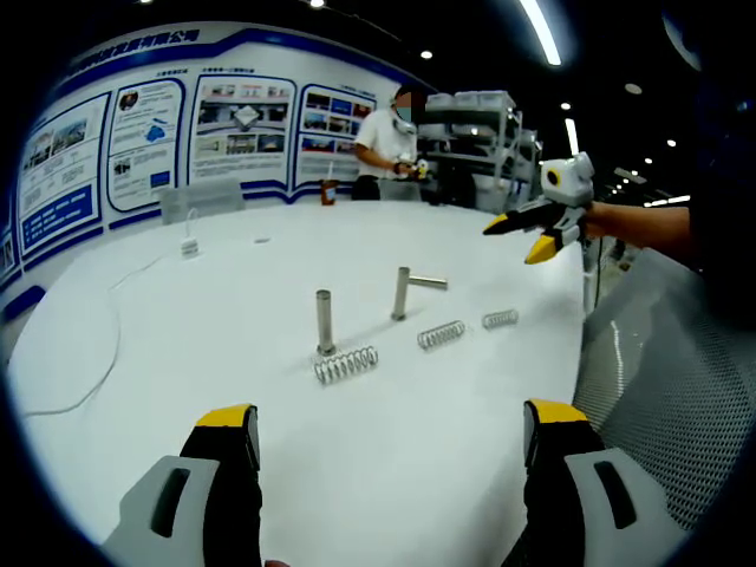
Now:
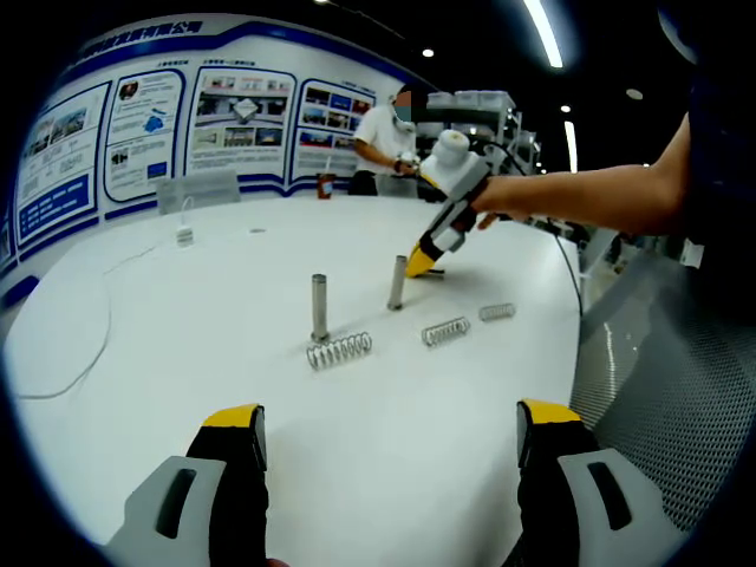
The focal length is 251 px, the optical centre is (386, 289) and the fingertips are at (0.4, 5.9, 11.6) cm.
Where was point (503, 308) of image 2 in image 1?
[507, 314]
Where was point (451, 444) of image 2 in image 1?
[456, 451]
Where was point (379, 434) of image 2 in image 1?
[384, 443]
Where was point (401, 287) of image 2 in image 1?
[404, 298]
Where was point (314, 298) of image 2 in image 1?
[319, 313]
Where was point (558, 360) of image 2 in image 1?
[561, 365]
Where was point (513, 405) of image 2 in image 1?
[520, 405]
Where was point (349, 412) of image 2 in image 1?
[354, 424]
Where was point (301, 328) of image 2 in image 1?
[307, 342]
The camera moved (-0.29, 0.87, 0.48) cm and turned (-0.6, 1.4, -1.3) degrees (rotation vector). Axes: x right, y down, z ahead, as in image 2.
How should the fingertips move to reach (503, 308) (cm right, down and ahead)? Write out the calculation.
Match in image 1: (507, 314)
Lens distortion: small
Corrected for the turn = (507, 314) rotated by (0.6, -1.4, 1.3) degrees = (499, 314)
Parallax in y = 314 − 308 = 6 px, too small to triangulate
Estimated depth ≈ 27.9 cm
Right of the camera ≈ 14.2 cm
Down from the camera ≈ 2.2 cm
From the fingertips = (right, down, depth) − fingertips = (14.2, 2.2, 27.9) − (0.4, 5.9, 11.6) = (13.8, -3.7, 16.3) cm
Between the fingers? no
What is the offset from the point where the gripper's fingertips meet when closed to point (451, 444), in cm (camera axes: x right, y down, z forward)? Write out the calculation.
Match in image 1: (456, 451)
Lens distortion: too large to triangulate
Estimated depth ≈ 12.9 cm
Right of the camera ≈ 4.0 cm
Down from the camera ≈ 9.5 cm
From the fingertips = (right, down, depth) − fingertips = (4.0, 9.5, 12.9) − (0.4, 5.9, 11.6) = (3.6, 3.6, 1.3) cm
Between the fingers? no
